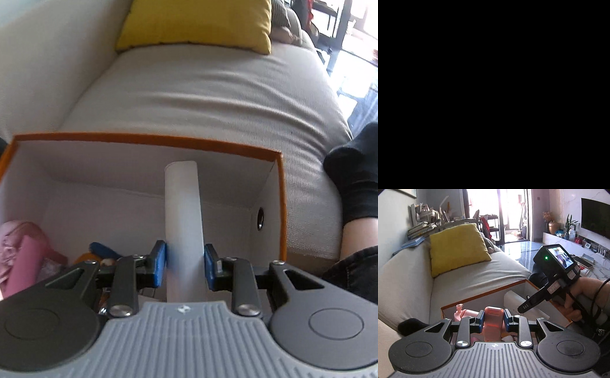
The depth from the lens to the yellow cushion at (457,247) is 74.6 centimetres.
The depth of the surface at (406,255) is 49.1 centimetres.
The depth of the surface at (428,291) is 55.4 centimetres.
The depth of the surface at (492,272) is 65.3 centimetres.
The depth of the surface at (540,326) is 8.3 centimetres.
